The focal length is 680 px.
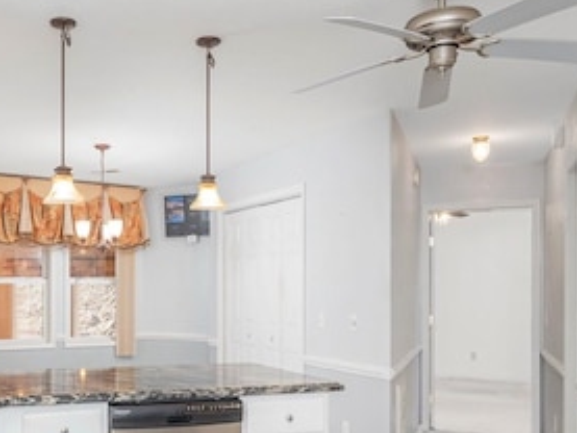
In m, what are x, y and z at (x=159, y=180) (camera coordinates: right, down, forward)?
(-1.30, -0.36, 6.80)

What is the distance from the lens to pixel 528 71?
13.2ft

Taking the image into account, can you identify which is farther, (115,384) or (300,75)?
(300,75)

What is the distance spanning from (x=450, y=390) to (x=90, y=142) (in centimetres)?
653

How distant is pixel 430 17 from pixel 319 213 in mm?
2734

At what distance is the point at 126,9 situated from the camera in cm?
292

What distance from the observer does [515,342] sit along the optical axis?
10188 mm

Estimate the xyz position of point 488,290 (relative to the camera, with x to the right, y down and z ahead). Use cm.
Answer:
(271, 110, 1039)

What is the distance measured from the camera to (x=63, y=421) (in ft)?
8.00

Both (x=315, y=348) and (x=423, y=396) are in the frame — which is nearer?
(x=315, y=348)

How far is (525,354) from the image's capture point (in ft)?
33.2

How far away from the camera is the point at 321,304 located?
523cm

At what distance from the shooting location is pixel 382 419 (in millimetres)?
4604

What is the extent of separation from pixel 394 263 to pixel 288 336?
1.17m

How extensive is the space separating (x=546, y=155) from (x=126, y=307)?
397 centimetres

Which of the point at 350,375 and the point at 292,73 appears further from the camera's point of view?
the point at 350,375

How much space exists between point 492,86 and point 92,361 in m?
4.45

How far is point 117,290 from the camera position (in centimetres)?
685

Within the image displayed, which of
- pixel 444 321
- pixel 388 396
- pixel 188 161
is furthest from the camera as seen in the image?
pixel 444 321

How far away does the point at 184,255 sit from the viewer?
23.4 ft

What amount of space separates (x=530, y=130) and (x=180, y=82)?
104 inches

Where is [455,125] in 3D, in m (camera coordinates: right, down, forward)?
(1.08, -0.59, 5.13)

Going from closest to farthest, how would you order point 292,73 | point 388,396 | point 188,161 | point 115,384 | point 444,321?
point 115,384, point 292,73, point 388,396, point 188,161, point 444,321
